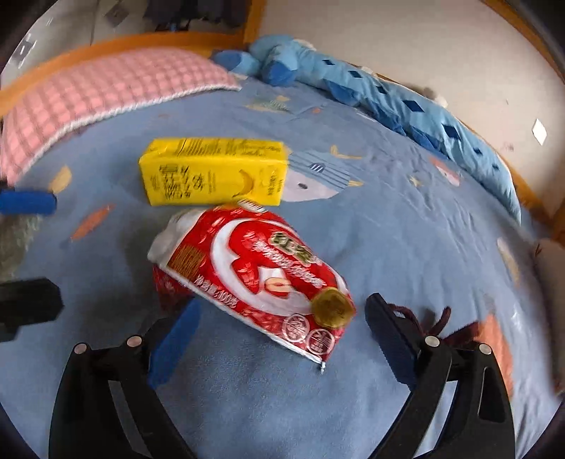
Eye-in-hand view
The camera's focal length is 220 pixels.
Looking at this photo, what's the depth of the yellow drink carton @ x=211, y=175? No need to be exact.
Its depth is about 16 centimeters.
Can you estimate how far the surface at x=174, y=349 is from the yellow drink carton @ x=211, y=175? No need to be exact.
About 13 centimeters, straight-line.
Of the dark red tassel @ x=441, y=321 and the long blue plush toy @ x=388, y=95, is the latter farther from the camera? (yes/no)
yes
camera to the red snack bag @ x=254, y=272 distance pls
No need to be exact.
About 11 centimeters from the camera.
